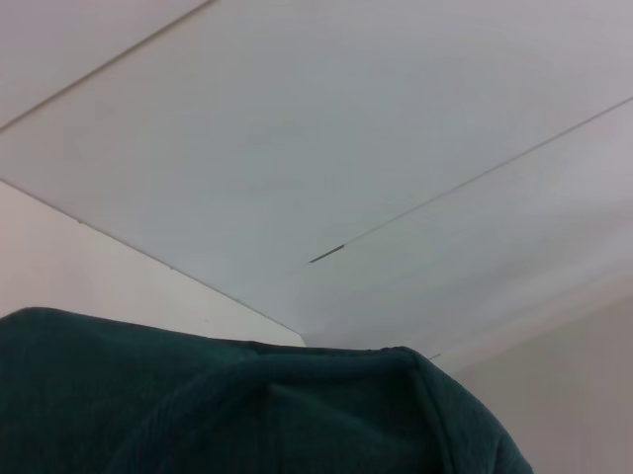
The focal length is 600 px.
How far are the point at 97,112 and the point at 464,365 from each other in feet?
4.504

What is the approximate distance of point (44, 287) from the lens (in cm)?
40.0

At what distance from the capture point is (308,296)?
2.546 feet

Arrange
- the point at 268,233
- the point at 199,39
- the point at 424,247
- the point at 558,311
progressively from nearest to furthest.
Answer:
1. the point at 199,39
2. the point at 268,233
3. the point at 424,247
4. the point at 558,311

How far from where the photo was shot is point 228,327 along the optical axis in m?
0.661

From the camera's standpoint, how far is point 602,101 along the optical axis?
58.9 cm

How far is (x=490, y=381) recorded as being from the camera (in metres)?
1.579

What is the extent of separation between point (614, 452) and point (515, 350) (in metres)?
0.319

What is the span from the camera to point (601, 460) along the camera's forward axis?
1.429 m

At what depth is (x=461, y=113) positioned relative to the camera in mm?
520

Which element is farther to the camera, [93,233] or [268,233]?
[268,233]

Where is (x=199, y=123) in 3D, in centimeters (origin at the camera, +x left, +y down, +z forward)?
(7.7, -8.1, 42.1)

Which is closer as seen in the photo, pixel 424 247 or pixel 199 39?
pixel 199 39

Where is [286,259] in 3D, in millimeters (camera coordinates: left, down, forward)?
(26, 21, 654)

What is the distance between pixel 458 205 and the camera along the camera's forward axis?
68.7 centimetres

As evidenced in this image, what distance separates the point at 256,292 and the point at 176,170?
10.94 inches

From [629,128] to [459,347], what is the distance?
76.5cm

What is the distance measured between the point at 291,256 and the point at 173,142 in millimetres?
253

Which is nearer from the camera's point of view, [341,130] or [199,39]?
[199,39]

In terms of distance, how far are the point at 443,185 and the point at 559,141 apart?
0.129m

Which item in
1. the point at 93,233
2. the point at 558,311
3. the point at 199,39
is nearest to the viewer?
the point at 199,39

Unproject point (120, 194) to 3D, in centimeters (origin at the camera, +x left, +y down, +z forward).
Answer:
(14.4, -3.5, 45.9)

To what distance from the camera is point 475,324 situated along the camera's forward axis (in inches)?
47.35
